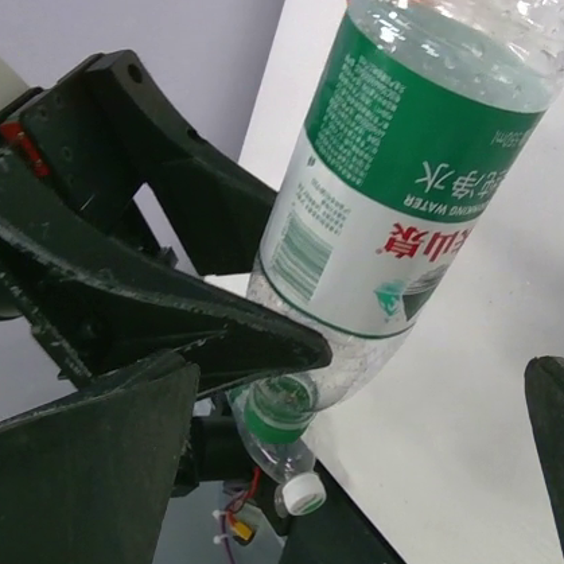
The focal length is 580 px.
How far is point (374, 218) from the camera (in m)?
0.167
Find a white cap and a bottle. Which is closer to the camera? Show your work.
White cap: pixel (303, 489), depth ≈ 49.1 cm
Bottle: pixel (458, 43), depth ≈ 14.0 cm
Depths: 14.0 < 49.1
Closer: bottle
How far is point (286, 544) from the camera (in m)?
0.528
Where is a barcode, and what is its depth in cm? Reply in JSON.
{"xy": [303, 252], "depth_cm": 18.4}
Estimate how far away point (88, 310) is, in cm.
19.4
